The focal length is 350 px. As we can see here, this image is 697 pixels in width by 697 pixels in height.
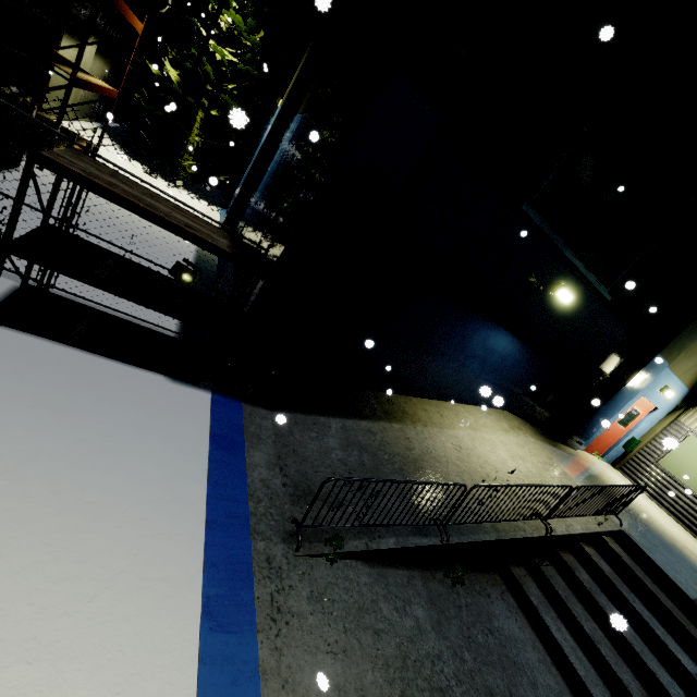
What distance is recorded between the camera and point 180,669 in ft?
8.50

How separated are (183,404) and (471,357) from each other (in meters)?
6.13

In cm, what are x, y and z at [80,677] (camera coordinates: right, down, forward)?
(-174, 214, 226)

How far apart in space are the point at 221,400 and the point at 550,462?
7315mm

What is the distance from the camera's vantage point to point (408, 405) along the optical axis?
780 centimetres

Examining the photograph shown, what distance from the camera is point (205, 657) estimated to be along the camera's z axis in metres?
2.72

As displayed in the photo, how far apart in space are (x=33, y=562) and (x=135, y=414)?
182 cm

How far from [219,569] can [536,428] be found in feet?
31.1

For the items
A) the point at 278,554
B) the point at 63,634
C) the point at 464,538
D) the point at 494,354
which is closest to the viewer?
the point at 63,634

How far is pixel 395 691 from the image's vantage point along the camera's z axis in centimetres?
334

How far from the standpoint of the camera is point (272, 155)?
13.1 meters

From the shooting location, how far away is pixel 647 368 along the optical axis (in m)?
9.64

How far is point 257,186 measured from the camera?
527 inches

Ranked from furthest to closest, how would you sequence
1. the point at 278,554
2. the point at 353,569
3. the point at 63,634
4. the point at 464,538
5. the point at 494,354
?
the point at 494,354, the point at 464,538, the point at 353,569, the point at 278,554, the point at 63,634

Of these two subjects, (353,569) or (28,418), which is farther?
(353,569)

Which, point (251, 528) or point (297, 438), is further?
point (297, 438)

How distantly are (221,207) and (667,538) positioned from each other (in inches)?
815

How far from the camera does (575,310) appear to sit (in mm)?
8320

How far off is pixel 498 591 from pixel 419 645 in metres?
2.27

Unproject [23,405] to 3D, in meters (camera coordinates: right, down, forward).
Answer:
(-3.28, 0.58, 3.51)

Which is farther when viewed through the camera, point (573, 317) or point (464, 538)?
point (573, 317)

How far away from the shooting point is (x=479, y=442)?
7.56 m

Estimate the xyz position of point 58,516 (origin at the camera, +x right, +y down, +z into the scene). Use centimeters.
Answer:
(-244, 141, 292)
